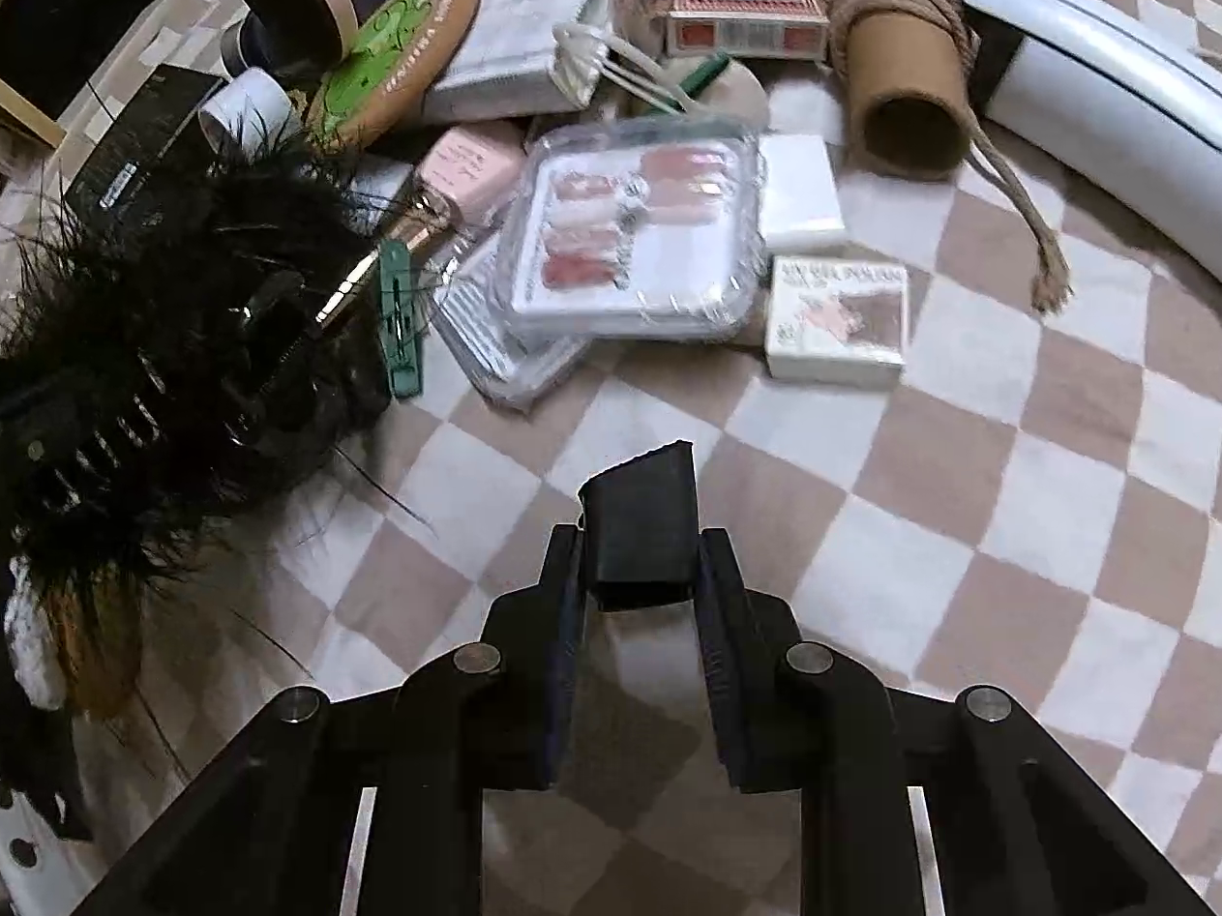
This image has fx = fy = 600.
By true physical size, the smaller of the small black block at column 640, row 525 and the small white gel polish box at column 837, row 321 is the small black block.
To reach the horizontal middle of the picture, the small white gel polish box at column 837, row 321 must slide left.
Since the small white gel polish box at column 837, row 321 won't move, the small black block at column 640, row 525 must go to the right in the image to meet it.
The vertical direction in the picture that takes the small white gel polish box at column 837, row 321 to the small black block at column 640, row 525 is down.
